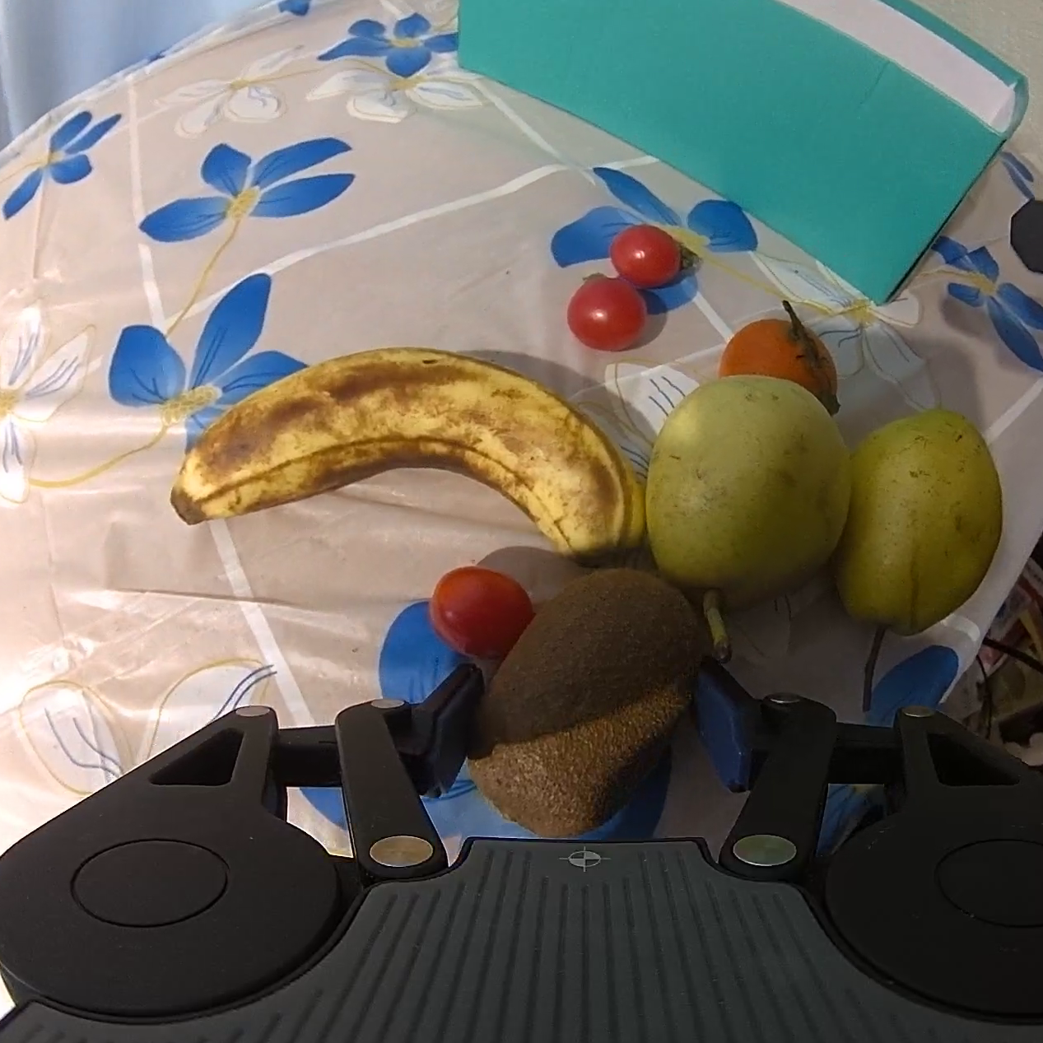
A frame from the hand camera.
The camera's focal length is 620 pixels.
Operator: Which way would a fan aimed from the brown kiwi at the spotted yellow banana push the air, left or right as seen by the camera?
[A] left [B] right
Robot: A
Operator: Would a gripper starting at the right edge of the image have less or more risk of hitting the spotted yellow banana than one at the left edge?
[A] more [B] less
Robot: B
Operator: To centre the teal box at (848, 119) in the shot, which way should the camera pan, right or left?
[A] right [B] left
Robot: A
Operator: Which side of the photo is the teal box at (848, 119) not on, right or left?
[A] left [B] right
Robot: A
